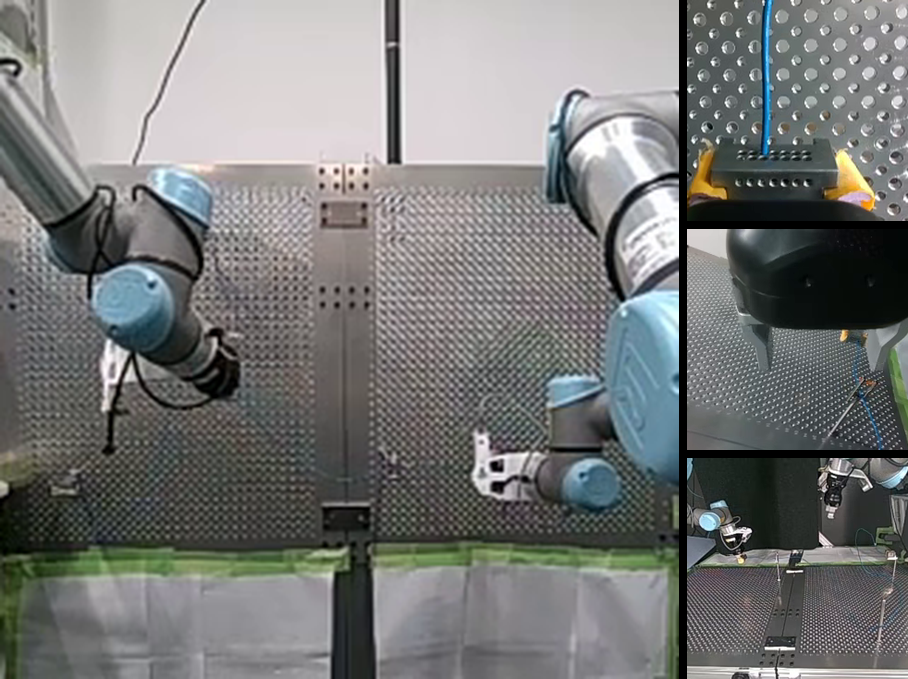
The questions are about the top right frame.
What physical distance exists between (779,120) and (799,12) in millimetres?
78

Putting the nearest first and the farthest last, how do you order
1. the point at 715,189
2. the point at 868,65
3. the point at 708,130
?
the point at 715,189
the point at 868,65
the point at 708,130

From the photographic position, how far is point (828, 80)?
0.254 m

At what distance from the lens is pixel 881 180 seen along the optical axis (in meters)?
0.265

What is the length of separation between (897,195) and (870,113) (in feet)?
0.214

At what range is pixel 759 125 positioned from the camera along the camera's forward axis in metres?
0.266

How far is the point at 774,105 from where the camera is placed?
10.27 inches

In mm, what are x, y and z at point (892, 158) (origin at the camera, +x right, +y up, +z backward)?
(68, -35, -264)

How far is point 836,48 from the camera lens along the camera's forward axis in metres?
0.250

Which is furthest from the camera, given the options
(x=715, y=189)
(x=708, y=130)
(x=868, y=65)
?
(x=708, y=130)

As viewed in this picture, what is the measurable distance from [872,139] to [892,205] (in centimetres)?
5.5

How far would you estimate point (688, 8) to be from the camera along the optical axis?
25.2 cm

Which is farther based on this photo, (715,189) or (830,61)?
(830,61)

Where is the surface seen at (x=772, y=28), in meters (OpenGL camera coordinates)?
(-0.018, 0.058, -0.250)

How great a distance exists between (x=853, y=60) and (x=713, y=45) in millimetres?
101

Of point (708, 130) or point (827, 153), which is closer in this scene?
point (827, 153)

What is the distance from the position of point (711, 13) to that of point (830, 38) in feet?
0.286

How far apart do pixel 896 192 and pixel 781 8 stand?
0.156 metres

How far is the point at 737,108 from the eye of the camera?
0.864ft

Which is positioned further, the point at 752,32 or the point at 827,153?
the point at 752,32

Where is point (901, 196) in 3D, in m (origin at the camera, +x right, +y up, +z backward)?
(0.076, -0.063, -0.267)

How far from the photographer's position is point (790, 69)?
0.835ft

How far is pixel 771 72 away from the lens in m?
0.256
